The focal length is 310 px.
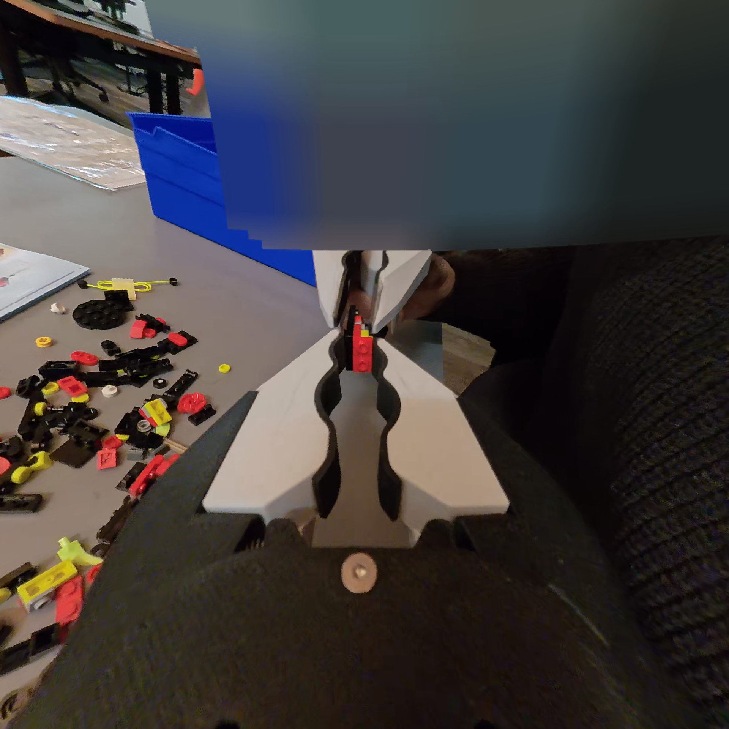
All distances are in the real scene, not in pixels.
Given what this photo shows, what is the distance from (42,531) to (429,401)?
0.192 m

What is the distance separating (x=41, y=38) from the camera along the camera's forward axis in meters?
1.540

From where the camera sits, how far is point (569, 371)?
197mm

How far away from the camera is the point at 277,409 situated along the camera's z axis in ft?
0.291

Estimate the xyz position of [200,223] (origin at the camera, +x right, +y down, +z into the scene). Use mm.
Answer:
(-201, -173, 376)

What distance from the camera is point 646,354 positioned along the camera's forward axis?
0.133 metres

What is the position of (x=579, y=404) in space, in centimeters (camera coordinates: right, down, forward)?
(12.0, 2.2, 17.1)

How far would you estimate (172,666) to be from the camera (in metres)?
0.041

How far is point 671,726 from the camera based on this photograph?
39 millimetres

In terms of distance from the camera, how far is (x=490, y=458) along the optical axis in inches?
2.93

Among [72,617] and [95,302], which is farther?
[95,302]

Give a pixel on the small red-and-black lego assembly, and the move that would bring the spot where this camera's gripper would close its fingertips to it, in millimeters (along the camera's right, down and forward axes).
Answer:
[361, 349], offset (-1, 8, -22)

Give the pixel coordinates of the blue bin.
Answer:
(177, 173)

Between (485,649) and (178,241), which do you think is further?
(178,241)

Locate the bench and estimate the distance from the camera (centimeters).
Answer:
(236, 284), 34.1 centimeters

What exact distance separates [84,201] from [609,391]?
53.3 cm

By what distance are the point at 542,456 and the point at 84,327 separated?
1.110 feet

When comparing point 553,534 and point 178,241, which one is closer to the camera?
point 553,534

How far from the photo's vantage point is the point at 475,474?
0.071 m

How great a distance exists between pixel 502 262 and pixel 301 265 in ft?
0.750
